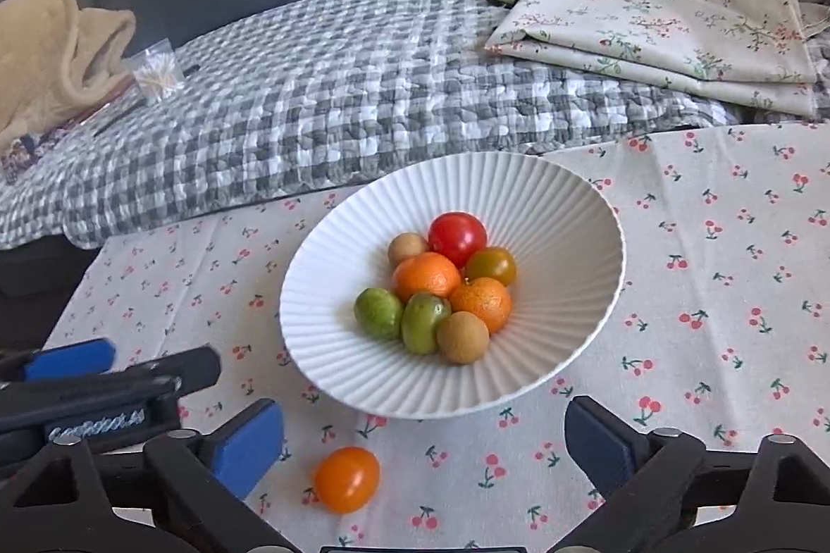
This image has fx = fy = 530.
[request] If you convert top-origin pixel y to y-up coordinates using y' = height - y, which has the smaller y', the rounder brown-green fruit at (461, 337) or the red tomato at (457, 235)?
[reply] the rounder brown-green fruit
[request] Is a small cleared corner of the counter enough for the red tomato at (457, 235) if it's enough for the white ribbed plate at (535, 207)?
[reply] yes
